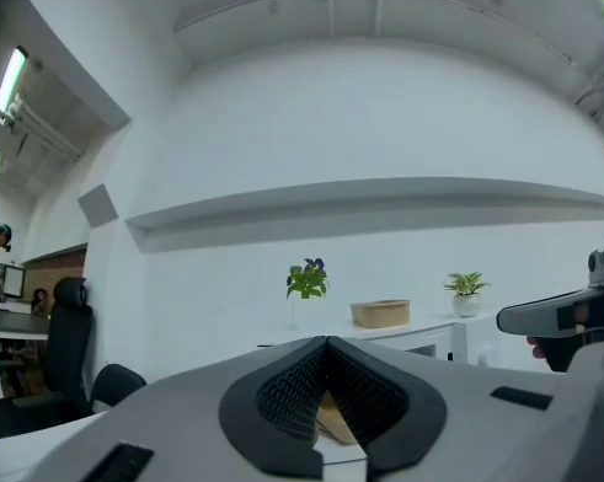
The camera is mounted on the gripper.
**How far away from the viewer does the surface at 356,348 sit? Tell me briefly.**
About 3.5 inches from the camera.

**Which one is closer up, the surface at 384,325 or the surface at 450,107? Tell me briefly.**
It's the surface at 384,325.

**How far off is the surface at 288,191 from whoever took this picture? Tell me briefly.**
27.8 inches from the camera.

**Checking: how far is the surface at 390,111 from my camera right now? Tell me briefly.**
It's about 27.1 inches away.

